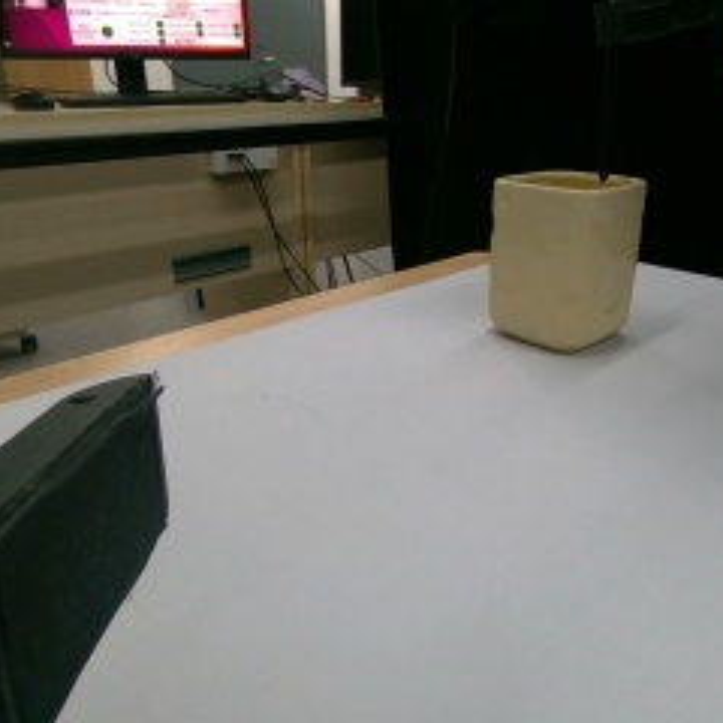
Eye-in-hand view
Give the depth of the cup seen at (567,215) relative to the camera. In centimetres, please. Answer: 40.2 cm
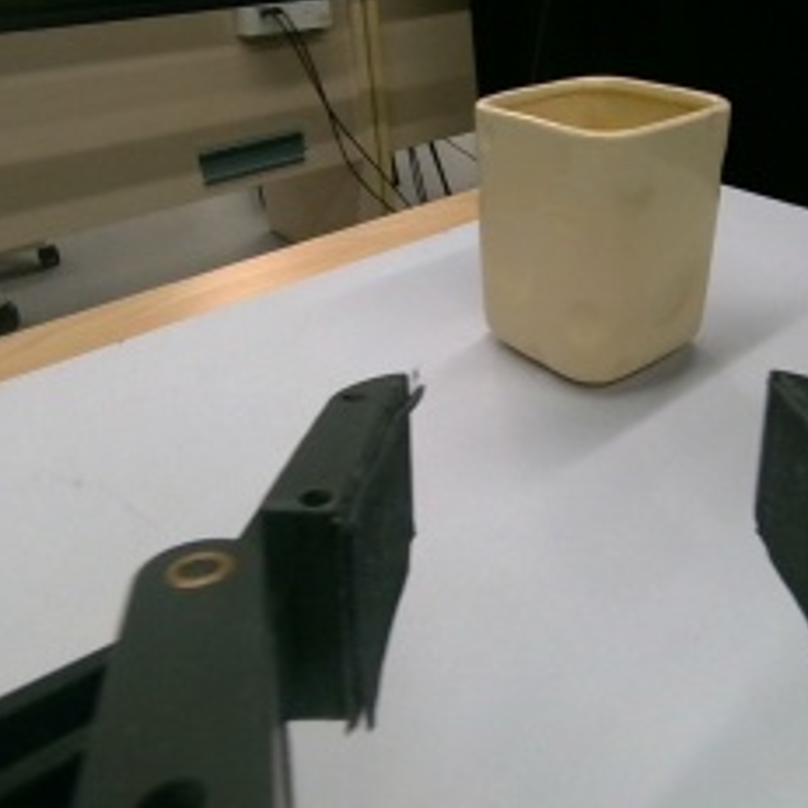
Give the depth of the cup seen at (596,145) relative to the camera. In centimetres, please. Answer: 26.2 cm
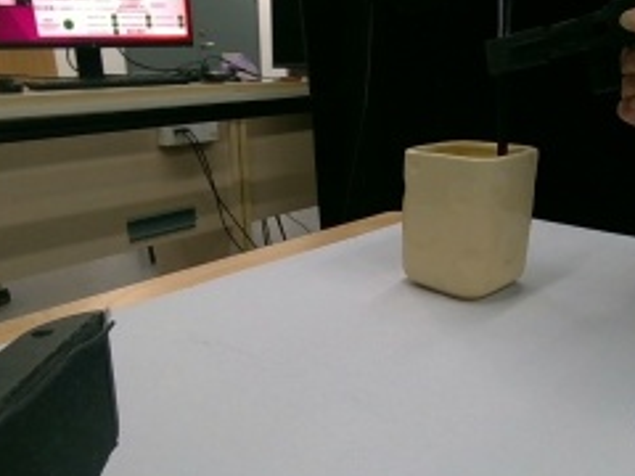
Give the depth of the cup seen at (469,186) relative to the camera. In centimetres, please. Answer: 40.6 cm
